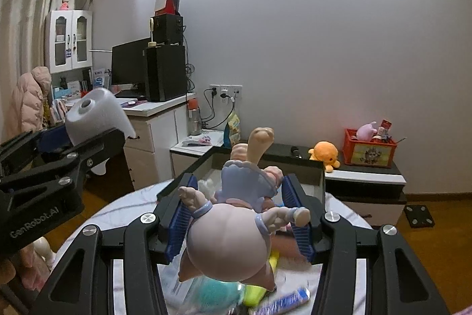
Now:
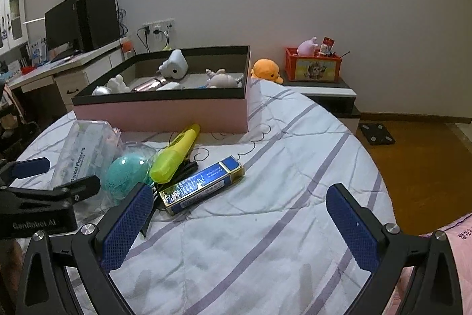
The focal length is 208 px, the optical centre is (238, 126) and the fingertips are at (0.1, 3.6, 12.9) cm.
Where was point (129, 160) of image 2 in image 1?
[224, 284]
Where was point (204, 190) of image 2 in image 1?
[282, 311]
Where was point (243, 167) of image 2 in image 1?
[310, 294]
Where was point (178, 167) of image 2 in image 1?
[264, 294]
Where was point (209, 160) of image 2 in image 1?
[285, 285]
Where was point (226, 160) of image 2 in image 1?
[298, 289]
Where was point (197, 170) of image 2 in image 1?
[276, 293]
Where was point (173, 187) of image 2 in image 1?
[259, 307]
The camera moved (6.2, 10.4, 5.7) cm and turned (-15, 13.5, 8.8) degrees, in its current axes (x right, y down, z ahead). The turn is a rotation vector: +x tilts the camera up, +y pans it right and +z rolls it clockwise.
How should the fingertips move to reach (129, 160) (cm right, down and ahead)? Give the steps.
Match in image 1: (224, 284)
Lens distortion: too large to triangulate
Depth ~ 17.2 cm
Right of the camera ~ -10.1 cm
Down from the camera ~ 3.2 cm
From the fingertips = (right, down, depth) - fingertips = (-10.1, 3.2, 17.2) - (0.1, 3.6, 12.9) = (-10.2, -0.4, 4.3) cm
Between the fingers? no
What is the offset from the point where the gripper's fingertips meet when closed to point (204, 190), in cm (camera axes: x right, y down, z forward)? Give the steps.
Match in image 1: (282, 311)
Lens distortion: too large to triangulate
Depth ~ 16.8 cm
Right of the camera ~ -2.9 cm
Down from the camera ~ 5.4 cm
From the fingertips = (right, down, depth) - fingertips = (-2.9, 5.4, 16.8) - (0.1, 3.6, 12.9) = (-3.0, 1.8, 3.9) cm
Between the fingers? no
